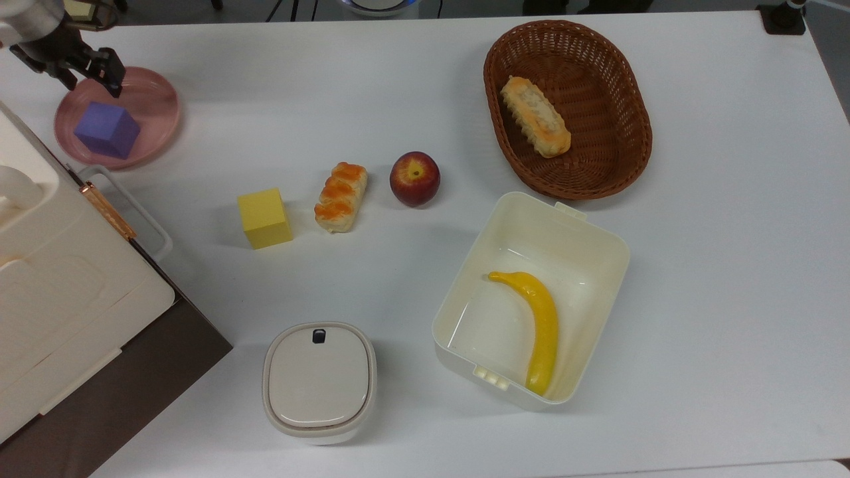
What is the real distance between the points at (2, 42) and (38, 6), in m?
0.068
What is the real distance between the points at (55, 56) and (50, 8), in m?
0.075
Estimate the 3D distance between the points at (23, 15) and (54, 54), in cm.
8.1
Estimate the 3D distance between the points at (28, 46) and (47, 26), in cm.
4.9
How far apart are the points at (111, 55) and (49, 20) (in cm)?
10.0
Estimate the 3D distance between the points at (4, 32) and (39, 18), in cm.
4.3
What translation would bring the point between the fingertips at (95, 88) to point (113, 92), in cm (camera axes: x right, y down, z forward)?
3.7, 1.0, -1.7
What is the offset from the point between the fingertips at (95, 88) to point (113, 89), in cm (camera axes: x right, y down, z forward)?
3.9, 0.7, -1.9
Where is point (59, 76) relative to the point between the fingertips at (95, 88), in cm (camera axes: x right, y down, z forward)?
-3.3, -0.8, -3.7
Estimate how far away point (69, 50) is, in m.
0.782
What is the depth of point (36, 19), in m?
0.709
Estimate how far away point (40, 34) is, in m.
0.729
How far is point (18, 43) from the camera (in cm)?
74.7
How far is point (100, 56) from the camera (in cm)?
81.2
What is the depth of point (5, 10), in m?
0.679
